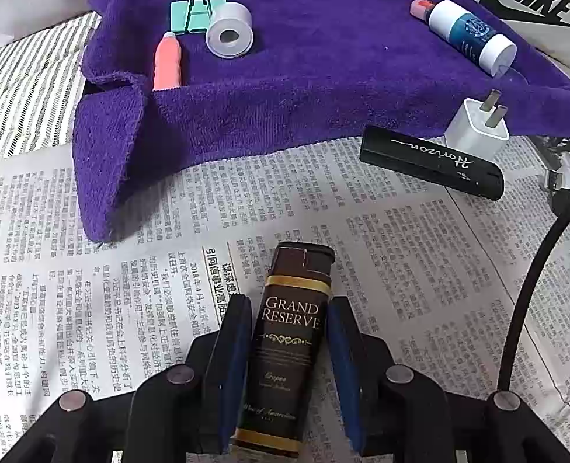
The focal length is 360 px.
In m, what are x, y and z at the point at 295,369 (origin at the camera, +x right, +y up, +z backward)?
(0.003, -0.044, -0.109)

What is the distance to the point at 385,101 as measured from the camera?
0.160 metres

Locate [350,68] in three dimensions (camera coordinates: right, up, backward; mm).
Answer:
(42, 105, -213)

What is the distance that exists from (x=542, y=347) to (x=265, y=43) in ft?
0.799

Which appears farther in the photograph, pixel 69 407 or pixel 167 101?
pixel 167 101

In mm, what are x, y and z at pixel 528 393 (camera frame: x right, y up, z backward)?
(99, -68, -112)

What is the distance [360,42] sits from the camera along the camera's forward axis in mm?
236

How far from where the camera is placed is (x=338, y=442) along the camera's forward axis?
103mm

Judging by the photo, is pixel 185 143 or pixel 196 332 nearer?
pixel 196 332

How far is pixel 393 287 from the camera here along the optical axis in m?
0.139

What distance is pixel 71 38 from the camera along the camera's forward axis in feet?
0.764

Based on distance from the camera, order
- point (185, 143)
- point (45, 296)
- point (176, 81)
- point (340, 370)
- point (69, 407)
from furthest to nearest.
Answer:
point (176, 81)
point (185, 143)
point (45, 296)
point (340, 370)
point (69, 407)

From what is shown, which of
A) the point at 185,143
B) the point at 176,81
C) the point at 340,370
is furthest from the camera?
the point at 176,81

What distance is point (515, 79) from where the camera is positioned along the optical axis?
0.235 meters

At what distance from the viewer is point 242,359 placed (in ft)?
0.327

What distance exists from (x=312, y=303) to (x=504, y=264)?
100 mm

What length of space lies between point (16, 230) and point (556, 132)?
0.349 metres

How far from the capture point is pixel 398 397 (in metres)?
0.071

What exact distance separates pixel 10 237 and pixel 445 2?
350 millimetres

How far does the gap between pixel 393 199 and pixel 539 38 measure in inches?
14.05

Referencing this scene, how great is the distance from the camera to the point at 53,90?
19.3 centimetres

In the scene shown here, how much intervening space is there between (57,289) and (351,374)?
11.5cm

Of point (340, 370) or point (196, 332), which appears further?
point (196, 332)
